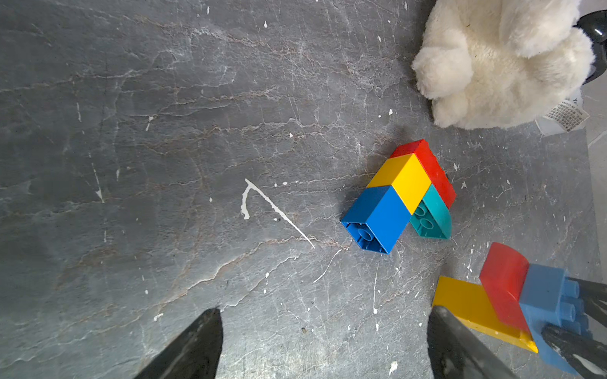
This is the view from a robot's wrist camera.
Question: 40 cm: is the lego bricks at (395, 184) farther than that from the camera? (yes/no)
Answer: No

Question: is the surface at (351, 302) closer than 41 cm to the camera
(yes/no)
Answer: Yes

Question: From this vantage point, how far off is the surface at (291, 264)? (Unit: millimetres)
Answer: I'd estimate 189 mm.

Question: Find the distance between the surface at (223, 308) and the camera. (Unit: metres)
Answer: 0.167 m or so.

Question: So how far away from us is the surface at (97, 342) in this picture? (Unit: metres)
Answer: Roughly 0.141 m from the viewpoint.

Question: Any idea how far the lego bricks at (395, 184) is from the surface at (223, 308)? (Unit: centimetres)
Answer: 14.5 cm

